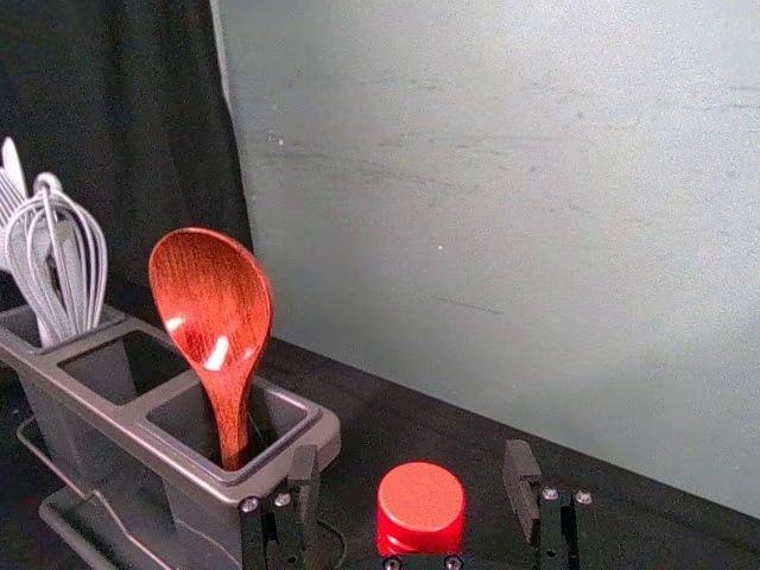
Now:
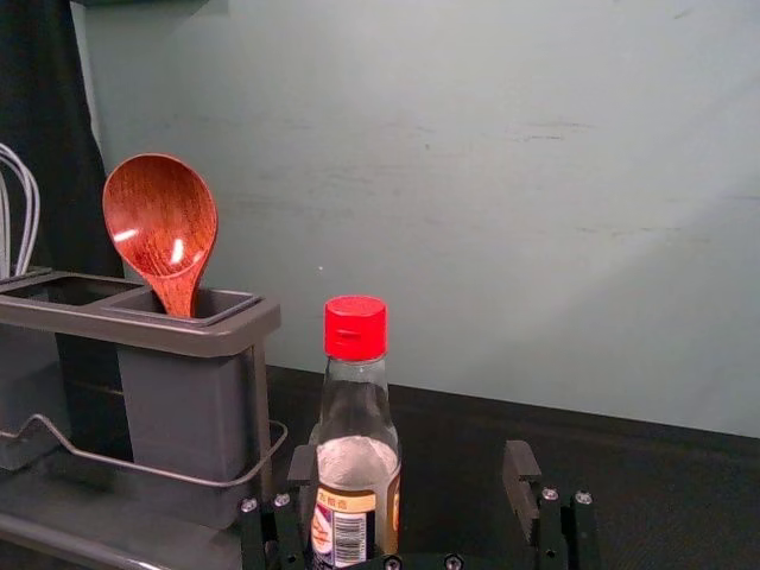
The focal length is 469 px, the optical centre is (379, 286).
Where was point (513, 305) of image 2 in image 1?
[668, 317]
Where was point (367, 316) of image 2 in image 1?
[423, 533]
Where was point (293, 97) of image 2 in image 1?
[421, 52]
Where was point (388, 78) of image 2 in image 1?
[538, 27]
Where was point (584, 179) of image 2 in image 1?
out of view
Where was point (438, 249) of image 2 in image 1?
[579, 241]
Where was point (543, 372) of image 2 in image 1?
[695, 398]
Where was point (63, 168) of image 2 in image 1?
[196, 129]
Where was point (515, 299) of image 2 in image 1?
[672, 310]
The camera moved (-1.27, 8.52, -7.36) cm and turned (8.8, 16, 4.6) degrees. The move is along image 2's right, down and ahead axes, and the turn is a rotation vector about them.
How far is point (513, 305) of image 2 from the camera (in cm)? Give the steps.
Match in image 1: (668, 317)
Lens distortion: small
Corrected for the turn = (668, 317) rotated by (-8.8, -16, -4.6) degrees = (518, 367)
Parallax in y = 367 - 305 = 62 px
Pixels from centre = 367 - 286 = 81 px
Depth = (focal length * move down - pixels from centre * move ahead) / parallax = (469 * 8.52 - 81 * (-7.36)) / 62 = (3995.88 - (-596.16)) / 62 = 4592.04 / 62 = 74.1 cm
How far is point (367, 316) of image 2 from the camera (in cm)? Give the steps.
Match in image 1: (423, 533)
Lens distortion: small
Corrected for the turn = (423, 533) rotated by (-8.8, -16, -4.6) degrees = (314, 637)
Parallax in y = 637 - 316 = 321 px
Pixels from centre = 637 - 286 = 351 px
Depth = (focal length * move down - pixels from centre * move ahead) / parallax = (469 * 8.52 - 351 * (-7.36)) / 321 = (3995.88 - (-2583.36)) / 321 = 6579.24 / 321 = 20.5 cm
